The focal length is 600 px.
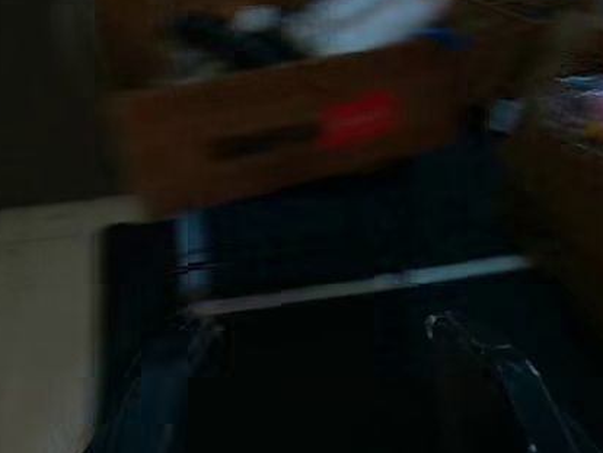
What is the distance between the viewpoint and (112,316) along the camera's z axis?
1.089 m

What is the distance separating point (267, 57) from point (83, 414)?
25.04 inches

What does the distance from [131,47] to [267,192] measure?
0.313 meters

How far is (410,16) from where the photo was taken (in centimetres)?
77.0

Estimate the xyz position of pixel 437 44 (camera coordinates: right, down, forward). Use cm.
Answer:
(16.1, -21.5, 71.9)

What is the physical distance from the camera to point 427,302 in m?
1.098

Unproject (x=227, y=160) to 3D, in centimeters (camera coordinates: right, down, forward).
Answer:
(-8.6, -7.6, 70.2)

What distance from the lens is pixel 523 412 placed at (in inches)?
2.92

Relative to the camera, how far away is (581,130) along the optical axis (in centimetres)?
92.6

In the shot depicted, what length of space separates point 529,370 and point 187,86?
1.906 ft

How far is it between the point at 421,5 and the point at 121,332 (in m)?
0.729

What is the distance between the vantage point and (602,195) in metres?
0.924

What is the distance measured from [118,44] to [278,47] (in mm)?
268

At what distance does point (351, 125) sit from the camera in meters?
0.745

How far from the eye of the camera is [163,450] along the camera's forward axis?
0.229 feet

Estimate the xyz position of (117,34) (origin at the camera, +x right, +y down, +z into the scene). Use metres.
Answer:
(-0.262, -0.273, 0.853)

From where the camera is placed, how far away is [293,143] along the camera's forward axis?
0.726m
